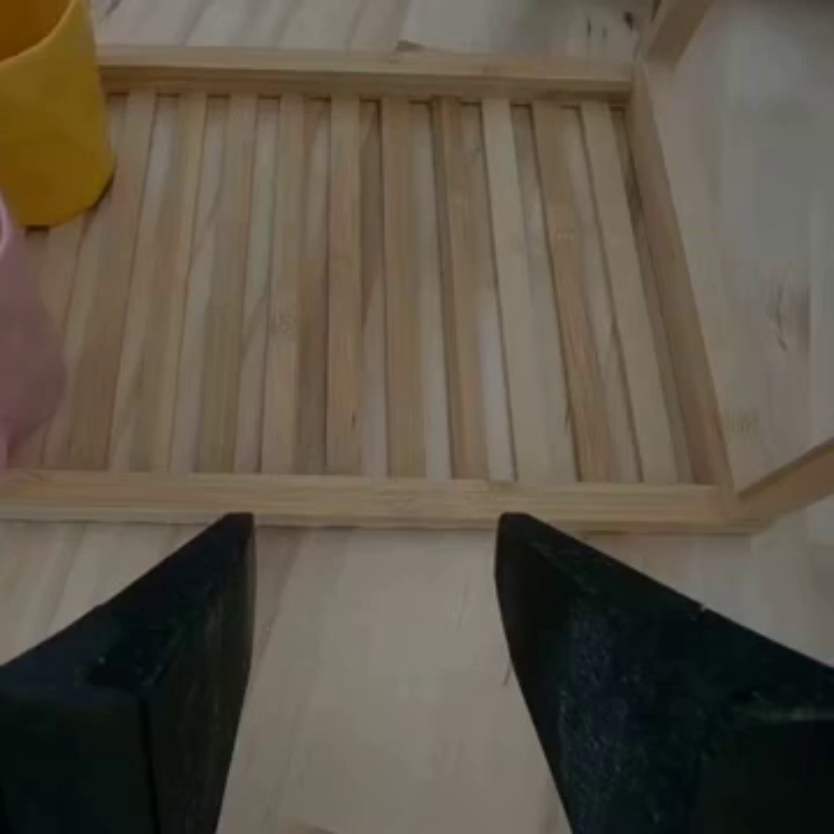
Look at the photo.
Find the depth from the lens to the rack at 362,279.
0.358 m
